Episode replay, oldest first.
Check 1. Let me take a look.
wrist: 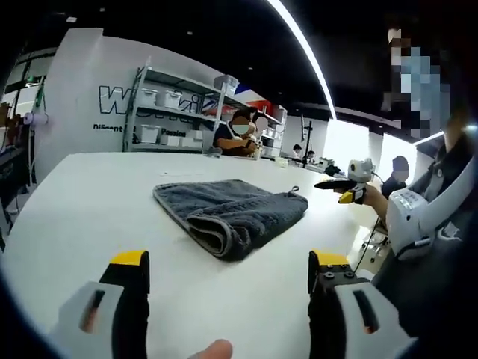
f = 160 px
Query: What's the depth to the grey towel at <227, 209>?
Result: 0.28 meters.
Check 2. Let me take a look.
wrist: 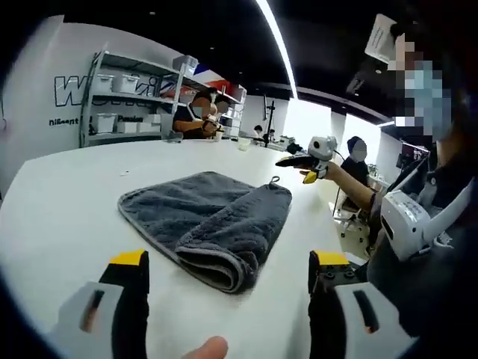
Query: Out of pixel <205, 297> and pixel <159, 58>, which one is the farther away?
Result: Pixel <159, 58>.
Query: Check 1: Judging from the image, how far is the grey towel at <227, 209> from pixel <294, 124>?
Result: 7.20 meters.
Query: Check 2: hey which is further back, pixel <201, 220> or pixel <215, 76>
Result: Pixel <215, 76>.
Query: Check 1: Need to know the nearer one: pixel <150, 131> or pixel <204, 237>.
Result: Pixel <204, 237>.
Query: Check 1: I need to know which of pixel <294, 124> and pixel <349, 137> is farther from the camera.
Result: Pixel <294, 124>.
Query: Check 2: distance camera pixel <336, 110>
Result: 5.35 meters.
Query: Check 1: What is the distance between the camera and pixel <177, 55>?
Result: 2.35 meters.
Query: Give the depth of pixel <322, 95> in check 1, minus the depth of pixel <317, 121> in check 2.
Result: -1.75 meters.
